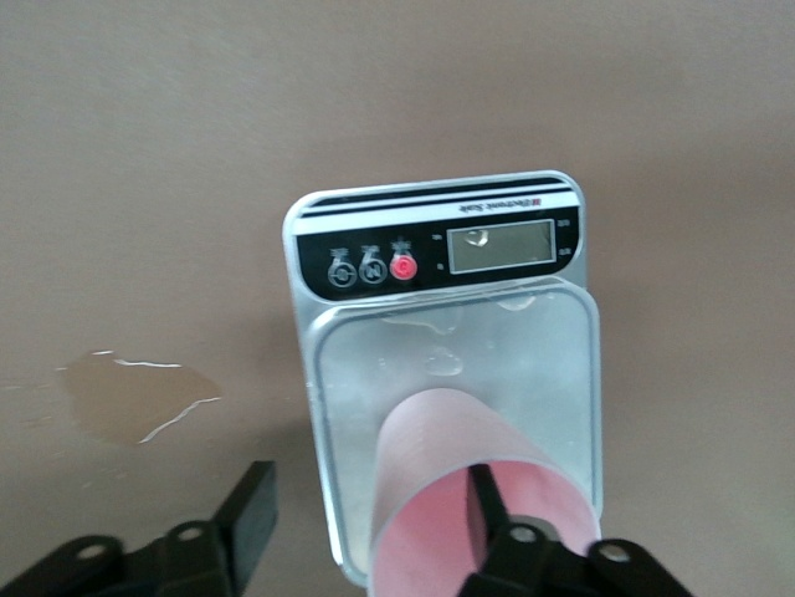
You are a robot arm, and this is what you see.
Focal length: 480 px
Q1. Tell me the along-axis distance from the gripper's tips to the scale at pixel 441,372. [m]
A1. Approximately 0.065 m

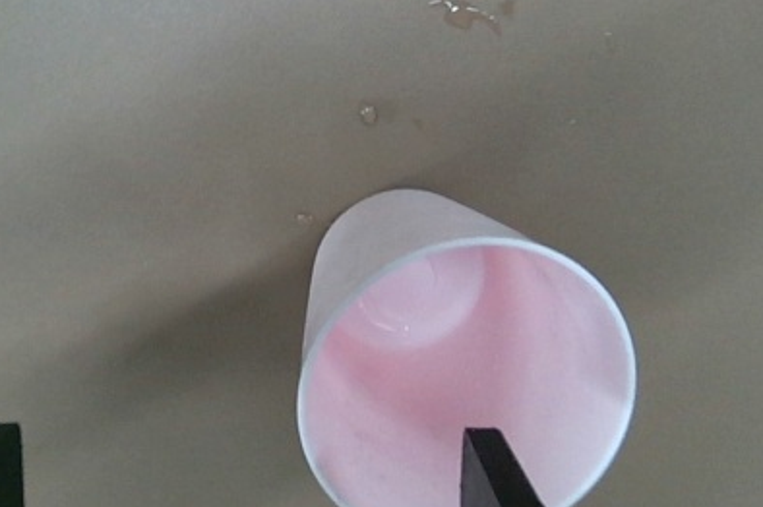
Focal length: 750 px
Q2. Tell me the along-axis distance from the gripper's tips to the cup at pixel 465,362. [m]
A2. Approximately 0.066 m

